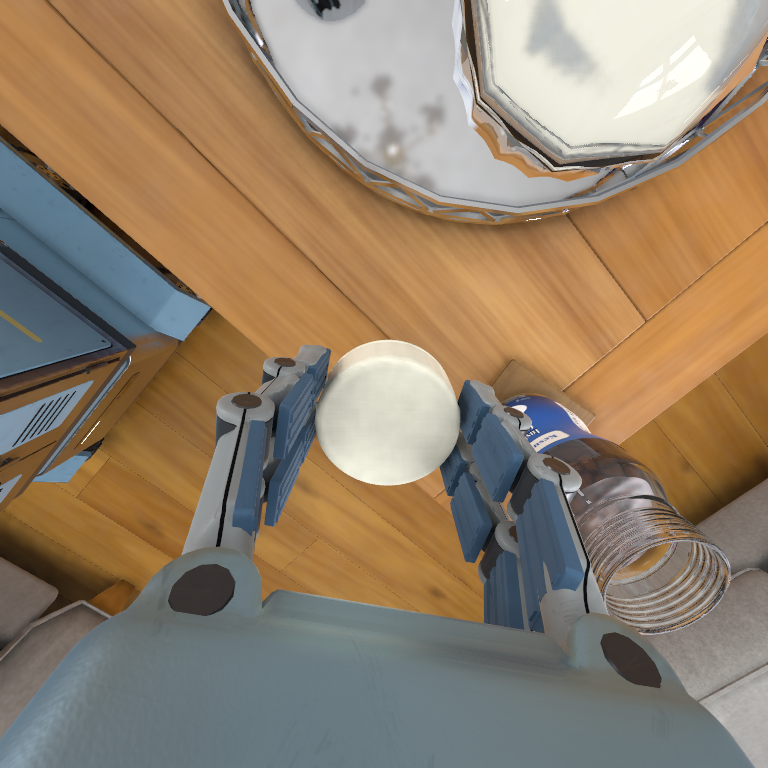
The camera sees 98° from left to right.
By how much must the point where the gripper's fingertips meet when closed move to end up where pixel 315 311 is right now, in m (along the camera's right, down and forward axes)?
(-0.059, -0.079, 0.131)

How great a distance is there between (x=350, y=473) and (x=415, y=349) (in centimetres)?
6.5

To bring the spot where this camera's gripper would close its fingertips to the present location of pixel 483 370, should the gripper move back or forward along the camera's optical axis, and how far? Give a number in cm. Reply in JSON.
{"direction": "forward", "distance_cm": 15.0}

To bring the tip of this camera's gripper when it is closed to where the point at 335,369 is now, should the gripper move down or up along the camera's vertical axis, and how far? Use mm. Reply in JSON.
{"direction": "up", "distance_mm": 25}

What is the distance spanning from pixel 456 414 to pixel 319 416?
0.059 metres

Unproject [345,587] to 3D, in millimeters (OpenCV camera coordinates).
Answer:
(-115, 609, 1001)

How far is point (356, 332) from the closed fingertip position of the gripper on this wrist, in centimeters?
15.3

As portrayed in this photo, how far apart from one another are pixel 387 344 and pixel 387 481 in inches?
2.51

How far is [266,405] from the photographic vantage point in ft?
0.303

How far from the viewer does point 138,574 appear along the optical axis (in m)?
0.972

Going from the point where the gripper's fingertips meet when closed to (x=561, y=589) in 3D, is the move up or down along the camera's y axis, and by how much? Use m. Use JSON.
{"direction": "down", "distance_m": 0.022}

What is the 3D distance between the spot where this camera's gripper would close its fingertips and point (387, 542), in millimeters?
913

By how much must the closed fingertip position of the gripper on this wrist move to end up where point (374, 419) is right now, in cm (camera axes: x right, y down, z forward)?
(-0.6, -0.4, -0.3)

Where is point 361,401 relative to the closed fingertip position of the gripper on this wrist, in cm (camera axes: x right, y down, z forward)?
(-1.1, -1.2, -0.6)

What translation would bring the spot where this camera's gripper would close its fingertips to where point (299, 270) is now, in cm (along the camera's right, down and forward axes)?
(-6.9, -11.0, 12.1)

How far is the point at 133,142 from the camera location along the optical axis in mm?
240

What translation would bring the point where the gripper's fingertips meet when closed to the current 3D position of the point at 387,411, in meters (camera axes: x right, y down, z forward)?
(0.000, -0.007, -0.005)

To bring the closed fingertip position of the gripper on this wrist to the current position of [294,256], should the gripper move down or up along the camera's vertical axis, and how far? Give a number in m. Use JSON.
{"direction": "up", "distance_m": 0.120}

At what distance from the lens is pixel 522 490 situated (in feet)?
0.330

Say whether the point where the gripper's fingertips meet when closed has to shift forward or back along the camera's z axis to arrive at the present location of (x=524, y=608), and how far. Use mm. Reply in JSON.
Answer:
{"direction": "back", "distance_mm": 61}
